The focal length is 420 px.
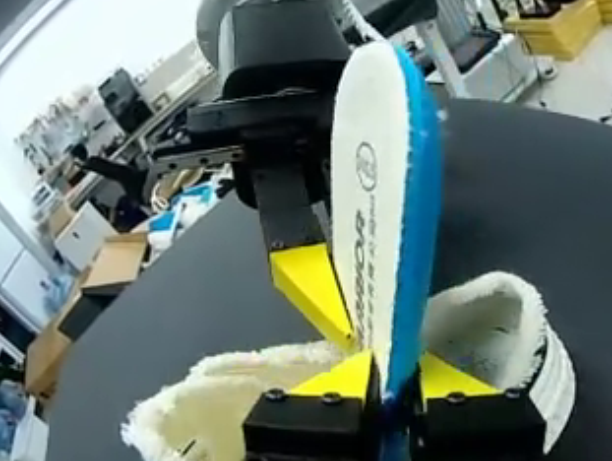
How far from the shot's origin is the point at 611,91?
1.314 meters

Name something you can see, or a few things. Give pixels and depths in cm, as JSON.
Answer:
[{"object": "insole", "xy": [384, 197], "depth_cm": 9.1}]

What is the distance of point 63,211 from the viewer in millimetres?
3650

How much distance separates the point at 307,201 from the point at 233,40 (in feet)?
0.303

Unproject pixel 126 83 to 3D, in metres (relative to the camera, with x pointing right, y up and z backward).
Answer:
(-1.944, 1.460, -3.894)

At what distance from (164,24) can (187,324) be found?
4437 millimetres

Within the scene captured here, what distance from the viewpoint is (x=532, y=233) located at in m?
0.215

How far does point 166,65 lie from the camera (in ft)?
13.379

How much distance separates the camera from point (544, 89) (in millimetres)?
1618

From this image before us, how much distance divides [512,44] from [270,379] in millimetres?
1820

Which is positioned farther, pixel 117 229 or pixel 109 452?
pixel 117 229

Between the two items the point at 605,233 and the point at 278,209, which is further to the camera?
the point at 605,233

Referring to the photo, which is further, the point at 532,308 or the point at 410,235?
the point at 532,308

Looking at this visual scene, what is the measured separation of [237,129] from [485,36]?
1785 millimetres

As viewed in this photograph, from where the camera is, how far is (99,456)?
1.100 feet

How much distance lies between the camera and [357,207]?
0.357ft

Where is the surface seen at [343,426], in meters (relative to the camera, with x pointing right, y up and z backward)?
(0.006, -0.039, -0.076)

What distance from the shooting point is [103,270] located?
1.296 m
